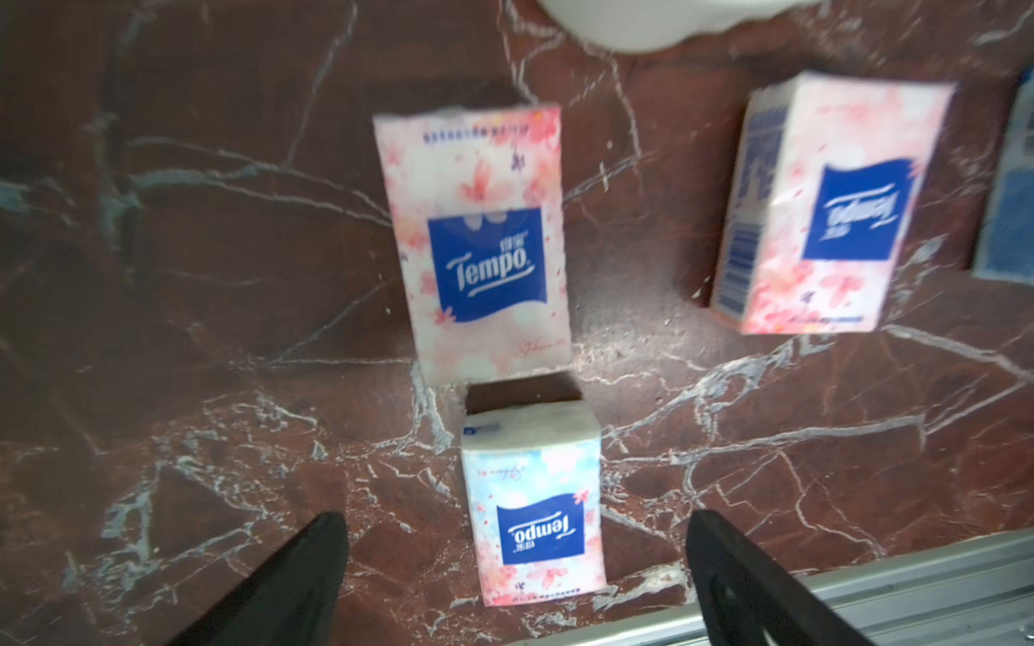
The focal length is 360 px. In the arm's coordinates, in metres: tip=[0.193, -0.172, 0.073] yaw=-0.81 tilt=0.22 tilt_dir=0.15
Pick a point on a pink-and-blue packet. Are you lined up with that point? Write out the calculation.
Pink-and-blue packet: at (535, 504)
Going straight down, the gripper lands at: (503, 434)
Gap right in the image: about 0.011 m
Gap up in the image: about -0.024 m
Image right, in the arm's axes = (cos(yaw), sin(yaw)) = (cos(-0.81), sin(-0.81)) = (0.689, -0.724)
Image up, in the arm's axes = (-sin(yaw), cos(yaw)) = (0.724, 0.689)
Move = gap right * image right + gap up * image up = 0.011 * (0.689, -0.724) + (-0.024) * (0.724, 0.689) = (-0.010, -0.024) m
Target = tip + move = (0.193, -0.172) + (-0.010, -0.024) = (0.183, -0.196) m
Length of the move = sqrt((-0.010)^2 + (-0.024)^2) = 0.026 m
Lined up (within 0.02 m)? 0.026 >= 0.02, so no
